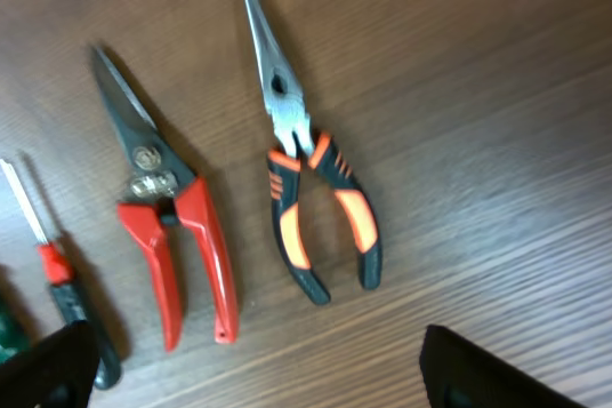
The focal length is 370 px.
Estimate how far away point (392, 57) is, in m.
0.186
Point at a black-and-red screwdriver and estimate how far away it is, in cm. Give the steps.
Position in the image: (72, 302)
Edges: (4, 158), (113, 385)
Size in pixels = √((113 - 4)² + (385 - 158)²) = 252 px
Real size ≈ 14.8 cm
Distance = focal length · real size / size in pixels = 370 · 14.8 / 252 = 21.7 cm
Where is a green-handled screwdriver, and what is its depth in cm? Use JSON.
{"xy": [6, 337], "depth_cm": 22.1}
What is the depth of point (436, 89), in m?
0.190
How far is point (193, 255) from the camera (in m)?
0.218
